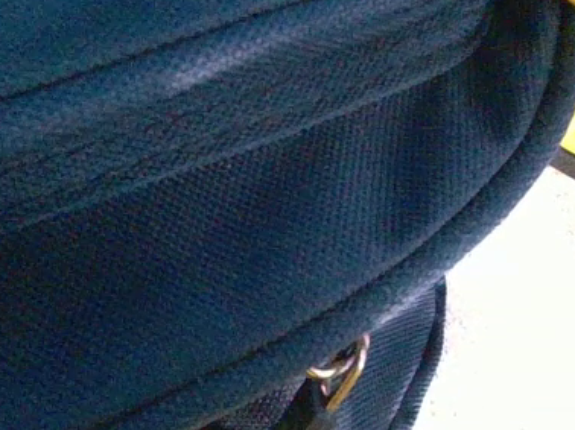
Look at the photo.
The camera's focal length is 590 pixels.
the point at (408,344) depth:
10 centimeters.
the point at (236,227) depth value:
7 centimeters.
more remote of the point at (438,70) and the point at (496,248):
The point at (496,248).
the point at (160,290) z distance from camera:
7 centimeters.
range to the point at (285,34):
7 centimeters.
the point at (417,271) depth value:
7 centimeters.
